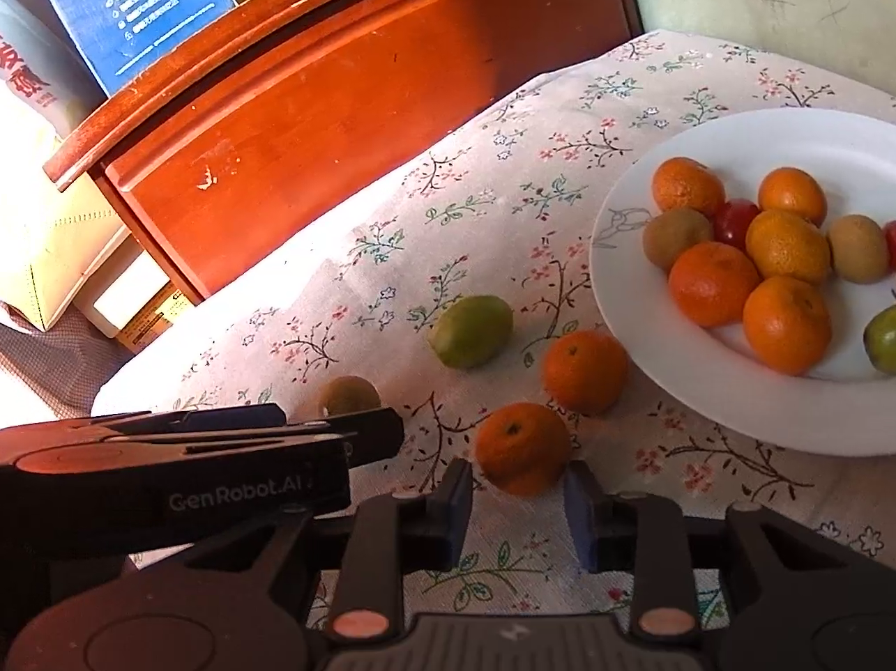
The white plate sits 14.0 cm from the camera.
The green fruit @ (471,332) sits 20.7 cm from the camera.
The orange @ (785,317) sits 14.7 cm from the camera.
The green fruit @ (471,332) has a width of 3.6 cm.
